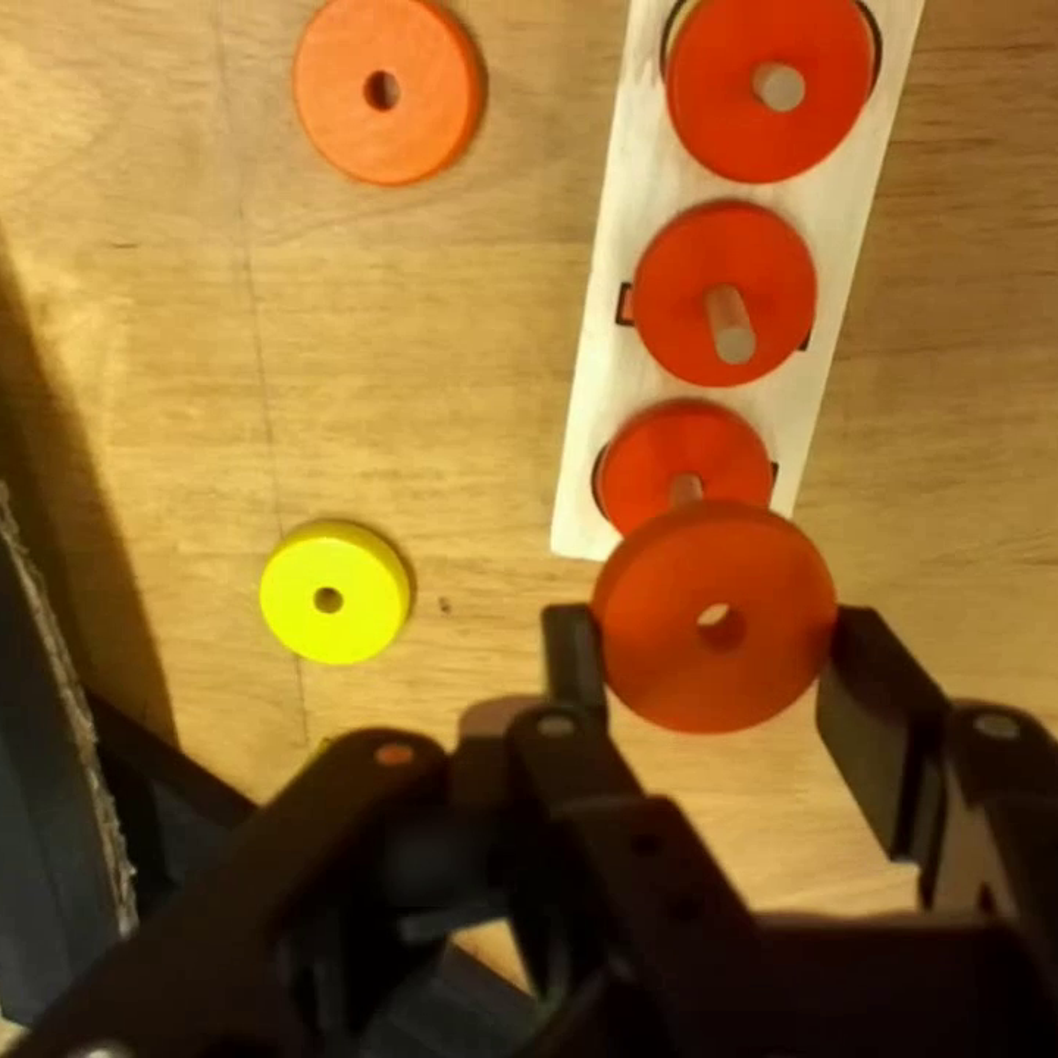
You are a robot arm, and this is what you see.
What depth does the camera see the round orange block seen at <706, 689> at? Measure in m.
I'd estimate 0.166 m.
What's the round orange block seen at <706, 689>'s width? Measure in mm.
About 36 mm, judging by the image.
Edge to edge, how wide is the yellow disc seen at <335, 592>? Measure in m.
Close to 0.038 m.
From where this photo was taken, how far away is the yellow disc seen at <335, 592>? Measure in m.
It's 0.277 m away.
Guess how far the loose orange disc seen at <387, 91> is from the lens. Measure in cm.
The loose orange disc seen at <387, 91> sits about 22.5 cm away.
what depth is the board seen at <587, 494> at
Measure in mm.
Depth: 260 mm.
